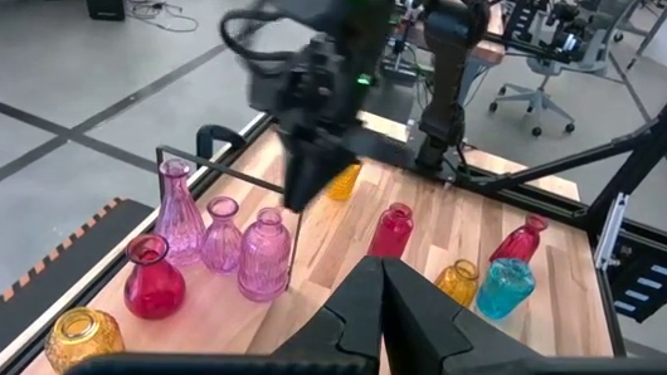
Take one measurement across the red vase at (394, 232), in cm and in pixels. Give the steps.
True size ≈ 4.9 cm
Endpoints: (376, 226), (408, 237)
Size in pixels = sqrt((408 - 376)^2 + (237 - 226)^2) = 34 px
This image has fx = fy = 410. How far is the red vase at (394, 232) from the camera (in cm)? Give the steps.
Depth = focal length * true size / size in pixels = 410 * 4.9 / 34 = 59.1 cm
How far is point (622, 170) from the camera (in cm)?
77.0
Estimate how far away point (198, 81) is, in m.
2.686
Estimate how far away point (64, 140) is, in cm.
200.6
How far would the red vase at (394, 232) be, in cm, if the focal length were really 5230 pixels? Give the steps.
Depth = focal length * true size / size in pixels = 5230 * 4.9 / 34 = 753.7 cm
